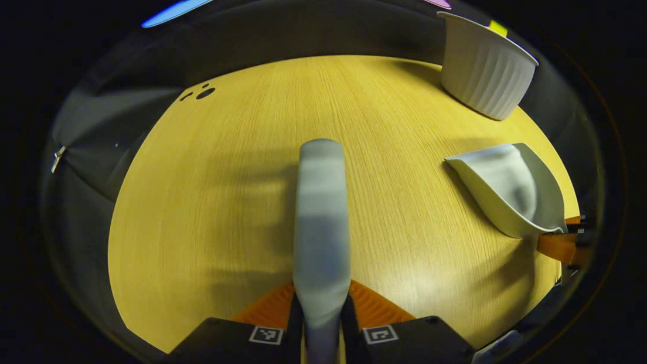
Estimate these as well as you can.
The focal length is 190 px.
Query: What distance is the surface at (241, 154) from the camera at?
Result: 21.8 centimeters from the camera.
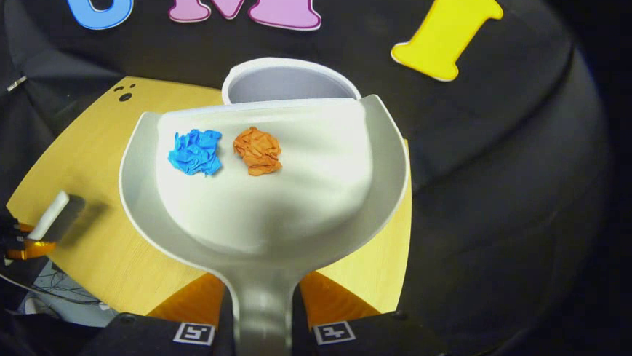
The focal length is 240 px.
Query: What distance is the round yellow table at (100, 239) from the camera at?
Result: 23.0 centimeters from the camera.
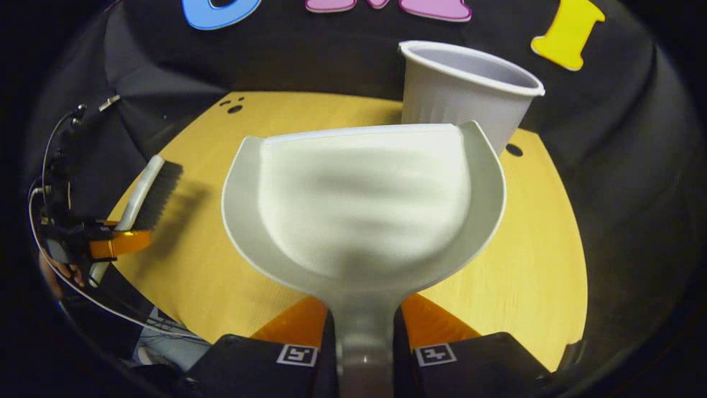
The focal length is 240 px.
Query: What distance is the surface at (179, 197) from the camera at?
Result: 38.8 centimeters from the camera.
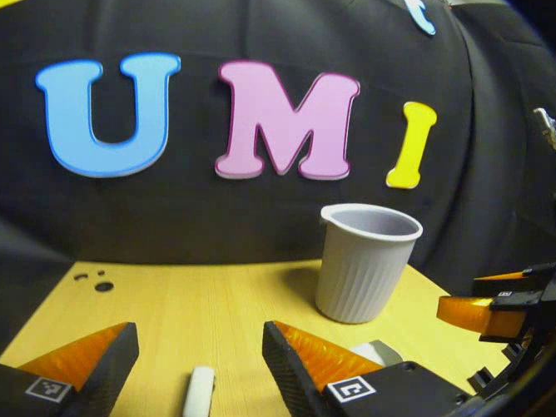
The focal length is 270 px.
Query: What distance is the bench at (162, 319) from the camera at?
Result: 50.8 centimeters from the camera.
